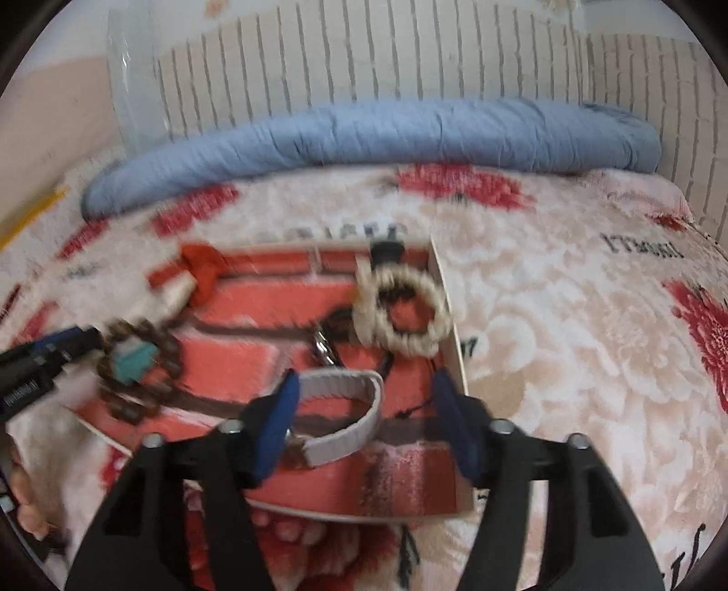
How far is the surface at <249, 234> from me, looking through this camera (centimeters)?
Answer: 37.1 cm
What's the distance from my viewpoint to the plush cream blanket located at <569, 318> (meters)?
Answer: 0.201 m
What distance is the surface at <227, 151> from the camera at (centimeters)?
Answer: 57.4 cm
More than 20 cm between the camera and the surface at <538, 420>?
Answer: No
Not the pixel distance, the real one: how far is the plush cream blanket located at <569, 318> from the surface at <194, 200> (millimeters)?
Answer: 727 mm
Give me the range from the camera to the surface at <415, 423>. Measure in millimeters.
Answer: 158 mm
